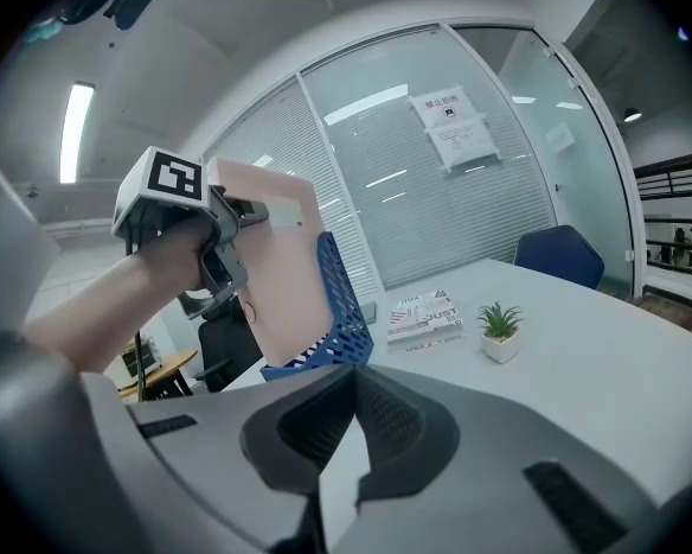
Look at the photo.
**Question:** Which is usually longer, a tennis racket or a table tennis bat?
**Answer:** A tennis racket is usually much longer than a table tennis bat.

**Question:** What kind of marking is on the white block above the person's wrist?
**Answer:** It has a black and white square marker pattern, like a simple QR code.

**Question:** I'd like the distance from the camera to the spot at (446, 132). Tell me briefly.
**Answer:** About 67.3 centimetres from the camera.

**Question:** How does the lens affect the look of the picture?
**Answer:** It is a very wide fisheye view, with curved lines and dark corners.

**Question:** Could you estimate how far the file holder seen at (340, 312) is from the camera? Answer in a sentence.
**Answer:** I'd say 35.2 centimetres.

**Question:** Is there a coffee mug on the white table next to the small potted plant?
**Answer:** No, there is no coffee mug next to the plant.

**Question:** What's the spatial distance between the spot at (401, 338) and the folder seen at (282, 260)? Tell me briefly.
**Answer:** ~28.2 centimetres

